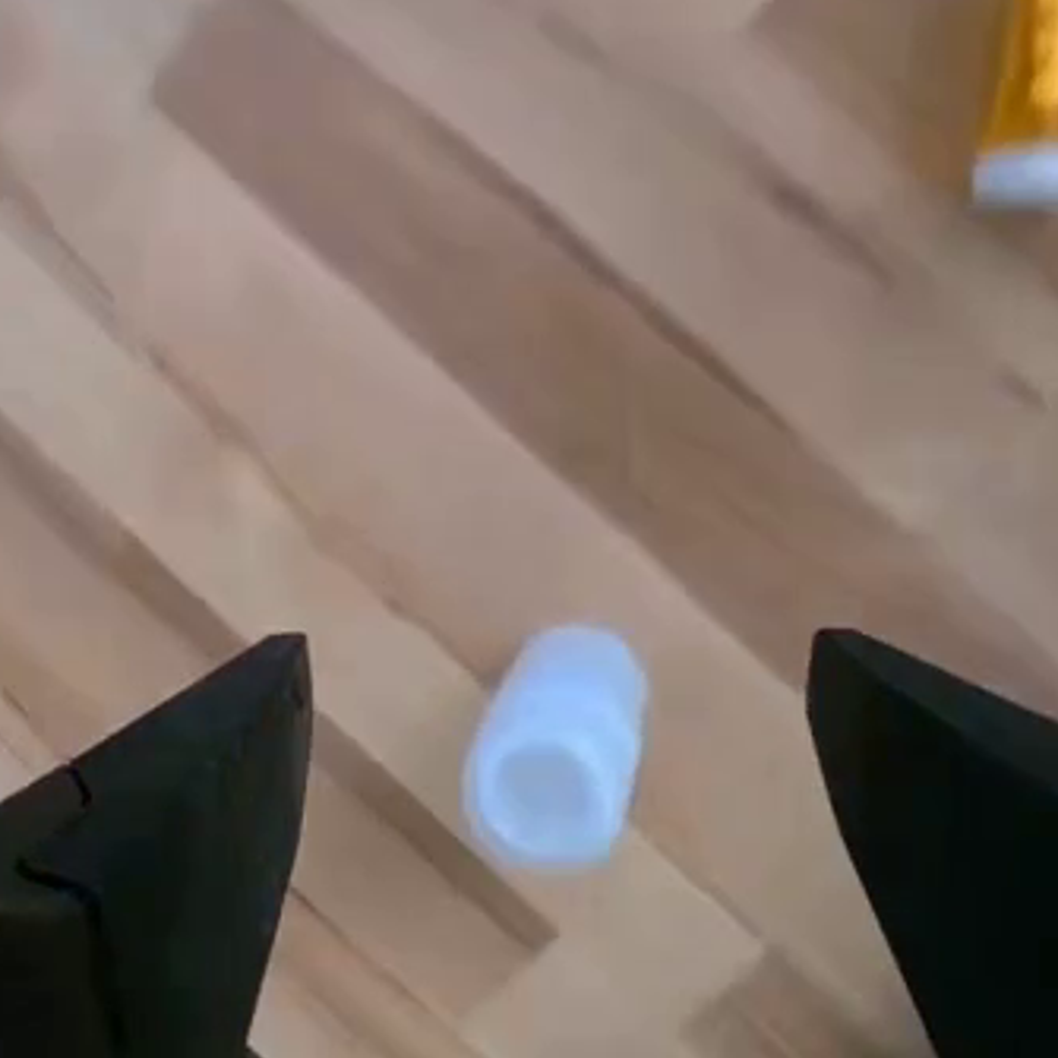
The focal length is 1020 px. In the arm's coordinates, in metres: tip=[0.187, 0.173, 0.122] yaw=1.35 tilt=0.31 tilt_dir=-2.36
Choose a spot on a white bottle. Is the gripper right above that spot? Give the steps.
White bottle: pixel (551, 753)
Where the gripper would land: (676, 464)
Offset right in the picture ≈ -0.016 m
Offset up in the picture ≈ -0.046 m
Picture right, in the arm's axes = (cos(yaw), sin(yaw)) = (cos(1.35), sin(1.35)) = (0.219, 0.976)
Picture up, in the arm's axes = (-sin(yaw), cos(yaw)) = (-0.976, 0.219)
Move = offset right × picture right + offset up × picture up = -0.016 × (0.219, 0.976) + (-0.046) × (-0.976, 0.219) = (0.041, -0.026) m
Goal = tip + move = (0.187, 0.173) + (0.041, -0.026) = (0.228, 0.147) m
Distance to move = √(0.041² + (-0.026)²) = 0.049 m
Lined up (within 0.02 m)? 0.049 ≥ 0.02, so no
